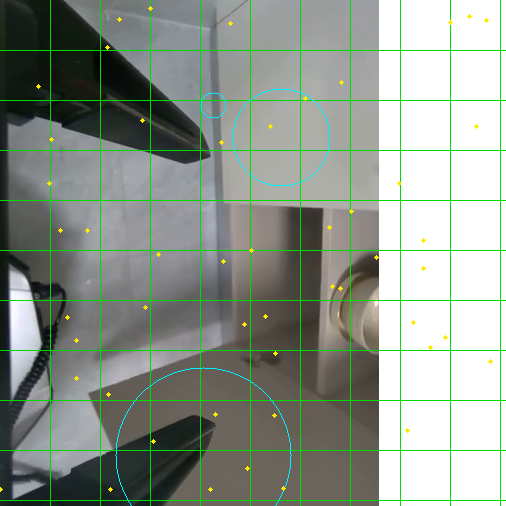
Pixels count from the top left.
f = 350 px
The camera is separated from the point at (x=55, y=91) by 76mm.
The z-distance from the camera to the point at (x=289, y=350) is 852mm.
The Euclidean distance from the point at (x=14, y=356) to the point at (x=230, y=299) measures 536mm.
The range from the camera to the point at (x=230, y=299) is 904mm.
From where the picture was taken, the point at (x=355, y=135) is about 516mm away.
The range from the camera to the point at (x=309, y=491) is 500mm.
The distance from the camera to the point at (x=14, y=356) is 533mm.
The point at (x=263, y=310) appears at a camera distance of 932mm.
